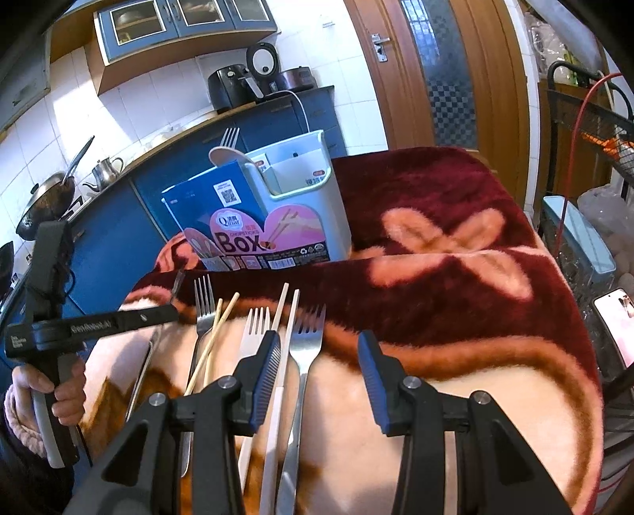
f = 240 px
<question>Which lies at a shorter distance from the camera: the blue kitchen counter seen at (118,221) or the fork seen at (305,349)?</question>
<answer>the fork</answer>
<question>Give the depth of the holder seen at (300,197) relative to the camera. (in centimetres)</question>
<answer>19.3 cm</answer>
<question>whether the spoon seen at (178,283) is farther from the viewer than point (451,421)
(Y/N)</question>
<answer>Y</answer>
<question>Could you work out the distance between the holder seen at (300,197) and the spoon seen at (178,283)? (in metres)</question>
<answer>0.208 m</answer>
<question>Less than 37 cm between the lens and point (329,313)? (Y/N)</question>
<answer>Y</answer>
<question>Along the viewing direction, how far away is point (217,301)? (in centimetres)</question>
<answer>23.5 cm</answer>
